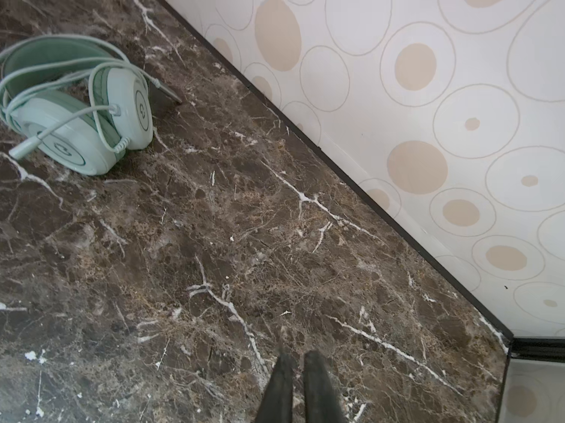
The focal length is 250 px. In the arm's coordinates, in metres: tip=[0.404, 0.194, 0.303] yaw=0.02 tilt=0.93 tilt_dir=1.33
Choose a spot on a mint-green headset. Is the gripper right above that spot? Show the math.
Mint-green headset: pixel (86, 136)
Going straight down, the gripper lands at: (226, 349)
Gap right in the picture ≈ -0.191 m
Gap up in the picture ≈ 0.217 m
Picture right, in the arm's axes = (cos(yaw), sin(yaw)) = (cos(0.02), sin(0.02)) = (1.000, 0.020)
Picture up, in the arm's axes = (-sin(yaw), cos(yaw)) = (-0.020, 1.000)
Move = gap right * picture right + gap up * picture up = -0.191 * (1.000, 0.020) + 0.217 * (-0.020, 1.000) = (-0.195, 0.213) m
Target = tip + move = (0.404, 0.194) + (-0.195, 0.213) = (0.209, 0.407) m
Length of the move = sqrt((-0.195)^2 + 0.213^2) = 0.289 m
Lined up (within 0.02 m)? 0.289 >= 0.02, so no
